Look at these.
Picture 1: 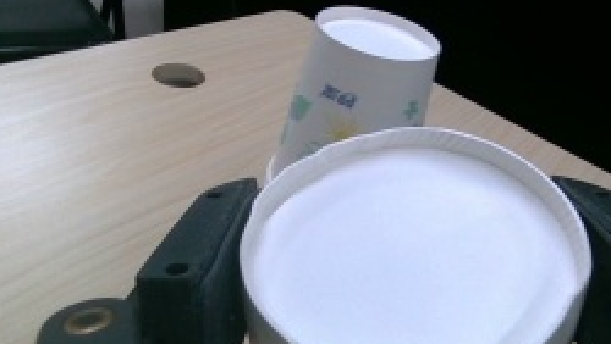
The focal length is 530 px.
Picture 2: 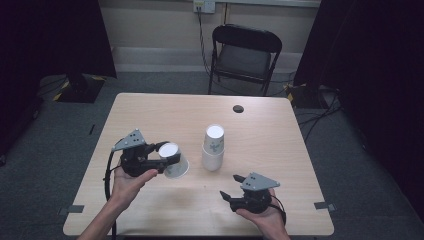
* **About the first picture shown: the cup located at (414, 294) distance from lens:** 7.8cm.
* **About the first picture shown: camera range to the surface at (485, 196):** 8.9cm.
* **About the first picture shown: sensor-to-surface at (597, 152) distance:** 96.2cm.
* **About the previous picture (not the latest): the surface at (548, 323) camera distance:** 7.1cm.
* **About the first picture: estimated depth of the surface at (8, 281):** 30.6cm.
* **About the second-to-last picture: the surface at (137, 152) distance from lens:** 41.9cm.
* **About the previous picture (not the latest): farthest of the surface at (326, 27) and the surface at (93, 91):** The surface at (93, 91).
